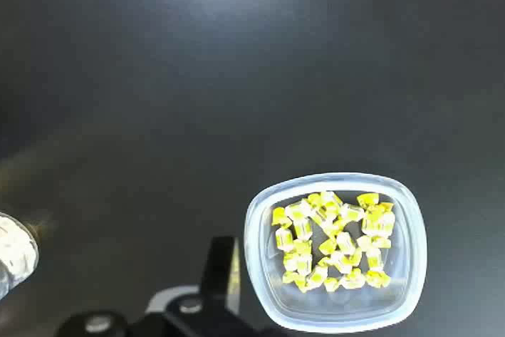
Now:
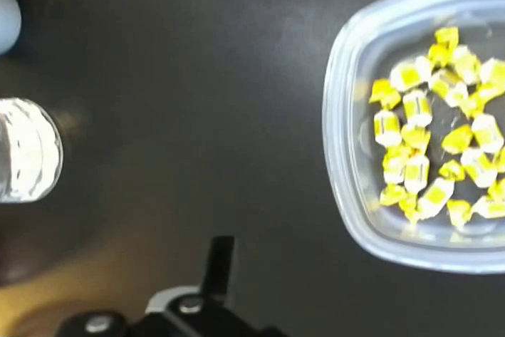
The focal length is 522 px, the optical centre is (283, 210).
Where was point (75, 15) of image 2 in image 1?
[33, 151]
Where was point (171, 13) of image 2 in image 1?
[119, 157]
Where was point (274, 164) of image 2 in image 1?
hidden
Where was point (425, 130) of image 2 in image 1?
[308, 241]
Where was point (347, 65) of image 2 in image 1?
[257, 210]
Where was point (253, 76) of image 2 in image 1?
[189, 202]
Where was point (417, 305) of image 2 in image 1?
[308, 333]
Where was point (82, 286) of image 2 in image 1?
hidden
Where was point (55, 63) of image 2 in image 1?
[20, 184]
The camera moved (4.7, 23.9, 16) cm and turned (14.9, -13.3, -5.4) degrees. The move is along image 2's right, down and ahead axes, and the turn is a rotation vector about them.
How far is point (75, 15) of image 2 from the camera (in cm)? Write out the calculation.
Same point in image 1: (33, 151)
Lens distortion: small
Without the rotation = (33, 151) rotated by (-14.9, 13.3, 5.4) degrees = (169, 271)
Disparity in y = 271 - 15 = 256 px
Pixels from centre = 271 - 210 = 61 px
Depth = (focal length × move down - pixels from centre × move ahead) / disparity = (522 × 23.9 - 61 × 16) / 256 = (12475.8 - 976) / 256 = 11499.8 / 256 = 44.9 cm
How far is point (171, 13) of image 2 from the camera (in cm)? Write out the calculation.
Same point in image 1: (119, 157)
Lens distortion: small
Without the rotation = (119, 157) rotated by (-14.9, 13.3, 5.4) degrees = (244, 284)
Disparity in y = 284 - 13 = 271 px
Pixels from centre = 284 - 210 = 74 px
Depth = (focal length × move down - pixels from centre × move ahead) / disparity = (522 × 23.9 - 74 × 16) / 271 = (12475.8 - 1184) / 271 = 11291.8 / 271 = 41.7 cm
